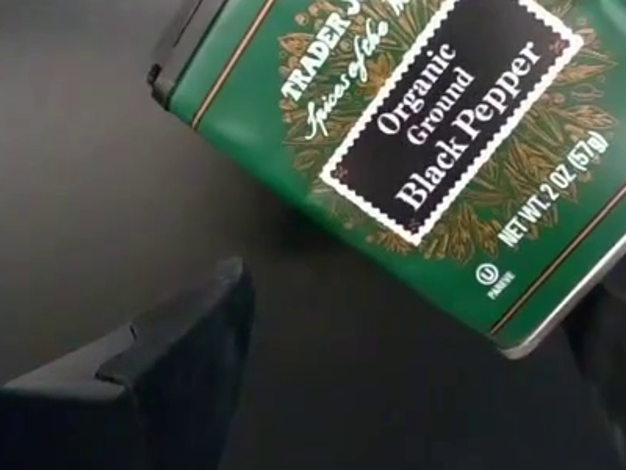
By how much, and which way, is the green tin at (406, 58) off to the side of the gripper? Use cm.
0.3 cm left
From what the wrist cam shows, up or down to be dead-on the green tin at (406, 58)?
Up
